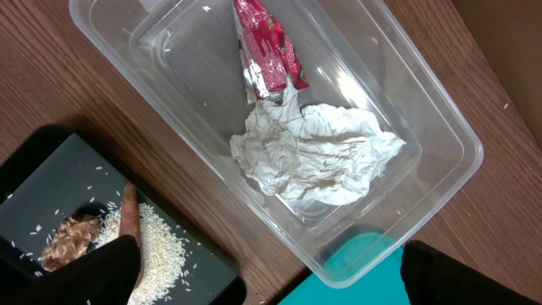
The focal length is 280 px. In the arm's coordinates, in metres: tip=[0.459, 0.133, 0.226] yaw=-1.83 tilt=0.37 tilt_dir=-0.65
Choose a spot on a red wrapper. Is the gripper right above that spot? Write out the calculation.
Red wrapper: pixel (272, 64)
Spot straight below the gripper: (244, 165)
Gap right in the picture: about 0.027 m
Gap up in the picture: about 0.101 m
Picture right, in the arm's axes = (cos(yaw), sin(yaw)) = (cos(-1.83), sin(-1.83)) = (-0.256, -0.967)
Picture up, in the arm's axes = (-sin(yaw), cos(yaw)) = (0.967, -0.256)
Move = gap right * picture right + gap up * picture up = 0.027 * (-0.256, -0.967) + 0.101 * (0.967, -0.256) = (0.091, -0.052) m
Goal = tip + move = (0.459, 0.133) + (0.091, -0.052) = (0.550, 0.081) m
Distance to move = sqrt(0.091^2 + (-0.052)^2) = 0.105 m
Lined up (within 0.02 m)? 0.105 >= 0.02, so no
